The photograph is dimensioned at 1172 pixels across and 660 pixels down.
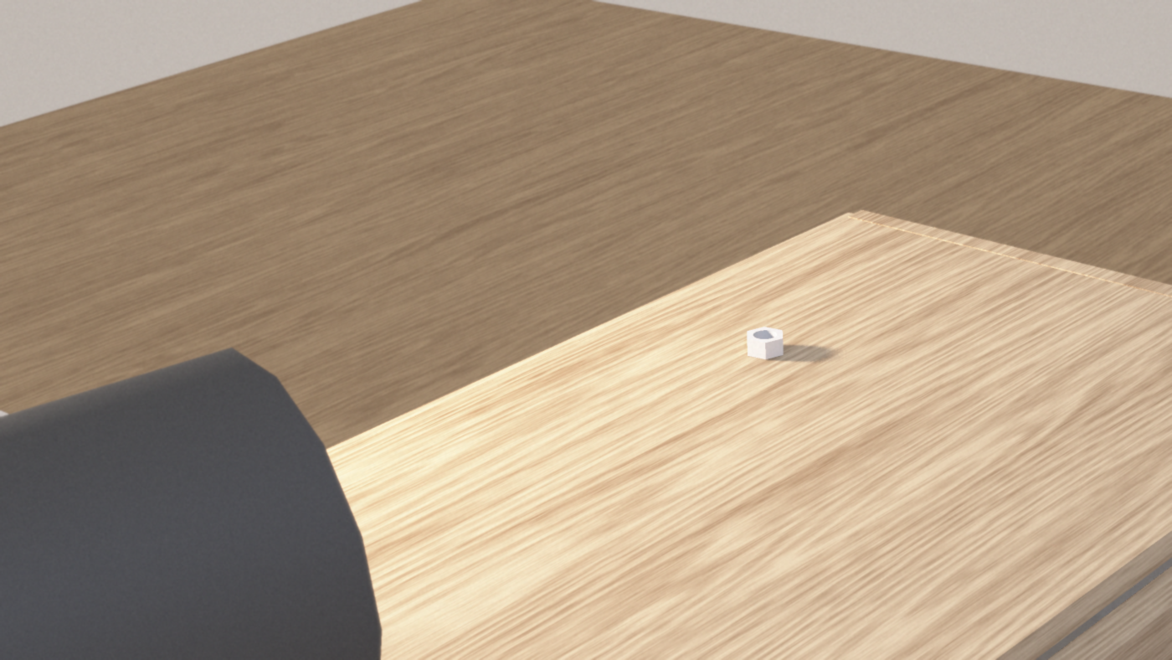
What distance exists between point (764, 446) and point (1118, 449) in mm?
114

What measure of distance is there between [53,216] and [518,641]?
4586 millimetres

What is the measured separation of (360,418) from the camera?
12.703ft

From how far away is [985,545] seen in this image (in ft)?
2.079

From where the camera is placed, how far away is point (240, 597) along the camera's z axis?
0.354m

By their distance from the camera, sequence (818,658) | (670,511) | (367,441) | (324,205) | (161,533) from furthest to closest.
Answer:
(324,205), (367,441), (670,511), (818,658), (161,533)

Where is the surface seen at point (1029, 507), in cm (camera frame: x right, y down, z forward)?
(13.6, 5.4, 65.4)

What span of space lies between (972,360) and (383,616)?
253mm

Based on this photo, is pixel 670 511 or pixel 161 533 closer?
pixel 161 533

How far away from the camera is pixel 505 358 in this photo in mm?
4092

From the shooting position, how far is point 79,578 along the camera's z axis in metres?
0.342

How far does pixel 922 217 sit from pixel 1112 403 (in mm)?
4020

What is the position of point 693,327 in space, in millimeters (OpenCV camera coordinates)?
(40, -1, 799)

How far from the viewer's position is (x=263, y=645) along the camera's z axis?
0.357 metres

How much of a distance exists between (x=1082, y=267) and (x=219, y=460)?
539 millimetres

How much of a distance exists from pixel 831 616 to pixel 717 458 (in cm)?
10.7

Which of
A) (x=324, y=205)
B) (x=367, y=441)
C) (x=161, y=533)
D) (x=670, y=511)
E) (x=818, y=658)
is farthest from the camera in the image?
(x=324, y=205)

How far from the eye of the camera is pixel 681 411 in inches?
28.78

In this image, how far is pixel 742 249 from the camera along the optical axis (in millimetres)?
4567

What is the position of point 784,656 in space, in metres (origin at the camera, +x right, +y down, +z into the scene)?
(0.054, 0.089, 0.583)

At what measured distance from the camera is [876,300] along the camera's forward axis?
81.4 cm

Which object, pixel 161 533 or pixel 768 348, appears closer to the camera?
pixel 161 533
